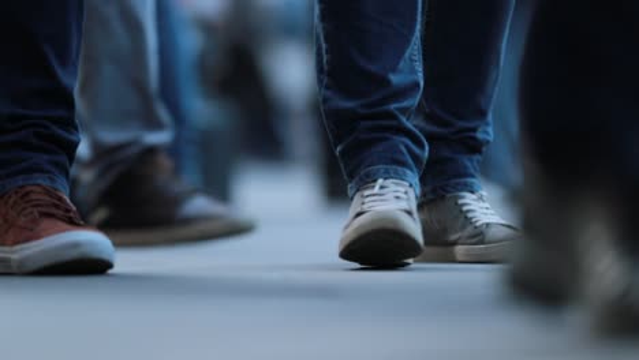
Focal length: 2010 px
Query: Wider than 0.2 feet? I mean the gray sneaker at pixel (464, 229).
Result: Yep
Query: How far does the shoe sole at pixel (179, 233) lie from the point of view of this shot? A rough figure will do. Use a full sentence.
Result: The camera is separated from the shoe sole at pixel (179, 233) by 12 feet.
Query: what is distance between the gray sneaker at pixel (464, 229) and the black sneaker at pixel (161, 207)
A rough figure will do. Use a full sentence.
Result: A string stretched from the gray sneaker at pixel (464, 229) to the black sneaker at pixel (161, 207) would measure 3 feet.
